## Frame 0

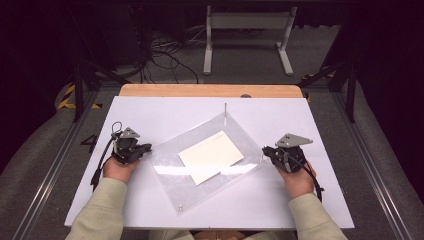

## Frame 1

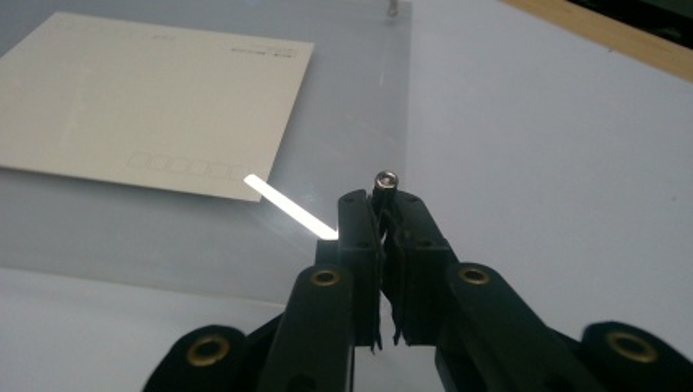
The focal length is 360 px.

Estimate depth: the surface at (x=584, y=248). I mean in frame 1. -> 17.6 centimetres
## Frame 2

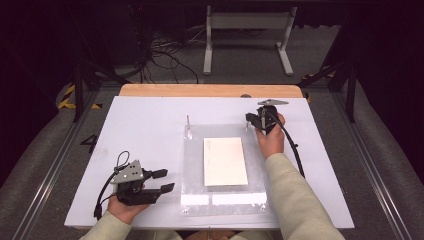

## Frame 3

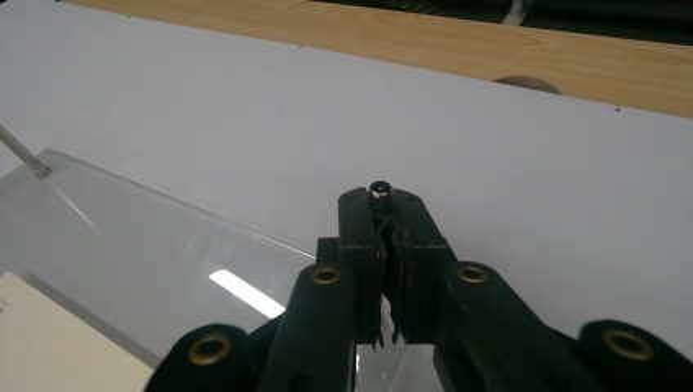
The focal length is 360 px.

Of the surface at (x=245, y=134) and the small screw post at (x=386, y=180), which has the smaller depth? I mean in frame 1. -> the small screw post at (x=386, y=180)
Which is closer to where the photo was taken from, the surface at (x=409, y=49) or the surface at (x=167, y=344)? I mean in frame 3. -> the surface at (x=167, y=344)
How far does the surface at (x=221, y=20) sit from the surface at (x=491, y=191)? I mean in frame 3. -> 30.8 centimetres
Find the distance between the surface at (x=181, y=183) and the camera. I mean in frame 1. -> 17.8 centimetres
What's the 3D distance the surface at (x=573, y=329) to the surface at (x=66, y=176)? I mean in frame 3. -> 26.5 centimetres
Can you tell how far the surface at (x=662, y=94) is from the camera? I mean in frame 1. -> 25.5 centimetres
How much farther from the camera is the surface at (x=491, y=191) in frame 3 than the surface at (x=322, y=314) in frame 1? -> 10.3 centimetres
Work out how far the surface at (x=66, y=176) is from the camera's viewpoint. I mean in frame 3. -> 20.9 centimetres
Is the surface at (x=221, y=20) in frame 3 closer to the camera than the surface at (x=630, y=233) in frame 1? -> no
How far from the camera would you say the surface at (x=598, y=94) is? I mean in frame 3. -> 21.7 centimetres
